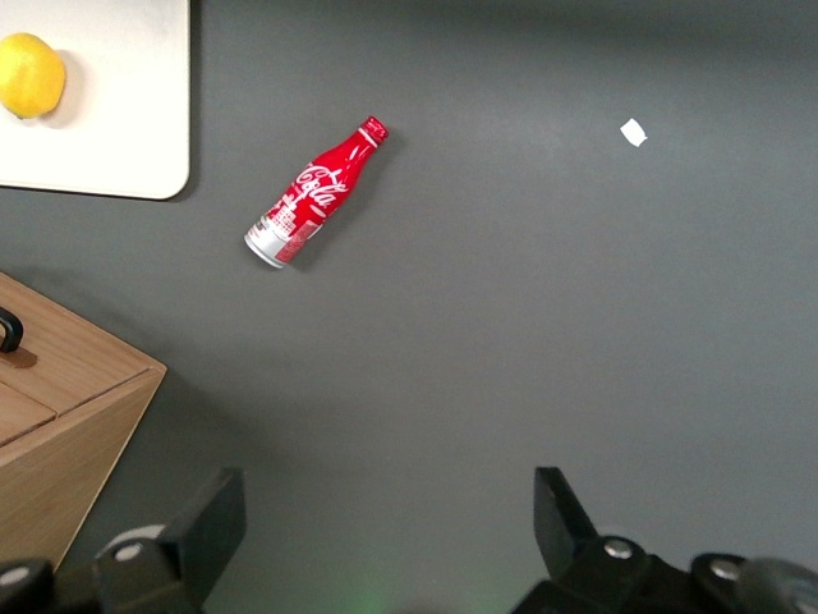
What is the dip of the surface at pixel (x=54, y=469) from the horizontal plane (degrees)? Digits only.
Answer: 90
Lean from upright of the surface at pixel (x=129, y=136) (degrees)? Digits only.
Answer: 88
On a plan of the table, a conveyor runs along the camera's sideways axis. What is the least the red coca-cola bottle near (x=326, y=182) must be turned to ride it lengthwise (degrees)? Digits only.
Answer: 46
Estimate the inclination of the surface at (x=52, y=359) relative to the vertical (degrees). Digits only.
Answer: 1
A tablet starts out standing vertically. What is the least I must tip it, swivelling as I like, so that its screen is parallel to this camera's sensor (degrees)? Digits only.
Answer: 80
